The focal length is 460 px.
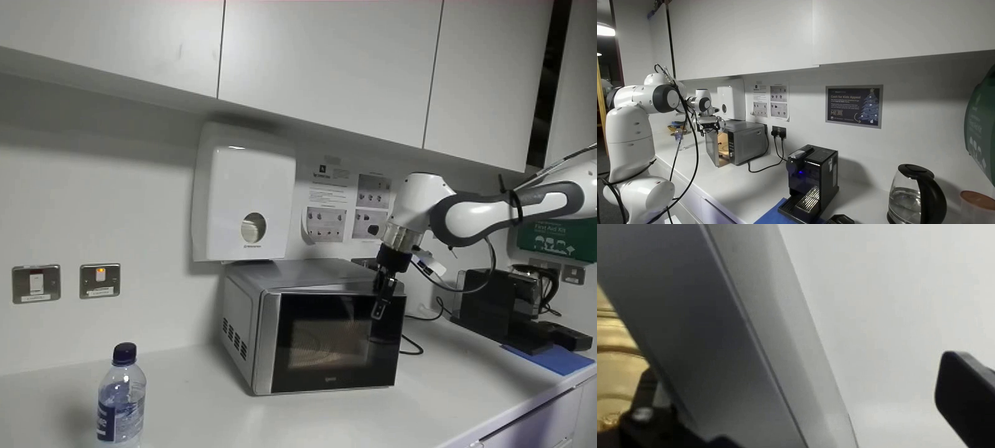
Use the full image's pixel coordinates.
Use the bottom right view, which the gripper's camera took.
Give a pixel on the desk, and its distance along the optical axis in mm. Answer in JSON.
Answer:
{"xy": [935, 257], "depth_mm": 390}

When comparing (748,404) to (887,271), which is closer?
(748,404)

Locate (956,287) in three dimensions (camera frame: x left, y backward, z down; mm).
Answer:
(-131, -409, -41)

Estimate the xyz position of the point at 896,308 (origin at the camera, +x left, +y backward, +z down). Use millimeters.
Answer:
(-85, -414, -24)

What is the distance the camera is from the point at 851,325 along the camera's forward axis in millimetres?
418

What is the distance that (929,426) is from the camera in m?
0.50

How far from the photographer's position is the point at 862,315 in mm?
413

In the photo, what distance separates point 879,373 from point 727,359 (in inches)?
13.60

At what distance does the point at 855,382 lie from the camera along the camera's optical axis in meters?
0.46

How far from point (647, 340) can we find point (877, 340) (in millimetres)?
334

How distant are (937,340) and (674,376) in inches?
13.86

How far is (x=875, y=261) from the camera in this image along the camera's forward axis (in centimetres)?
38.5

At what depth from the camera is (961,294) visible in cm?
41.3

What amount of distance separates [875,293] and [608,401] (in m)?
0.25

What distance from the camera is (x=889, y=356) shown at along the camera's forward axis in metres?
0.44

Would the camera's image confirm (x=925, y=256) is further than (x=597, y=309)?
Yes

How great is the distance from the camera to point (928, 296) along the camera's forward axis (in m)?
0.41

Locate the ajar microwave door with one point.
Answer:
(696, 312)

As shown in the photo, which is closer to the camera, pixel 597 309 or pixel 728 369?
pixel 728 369
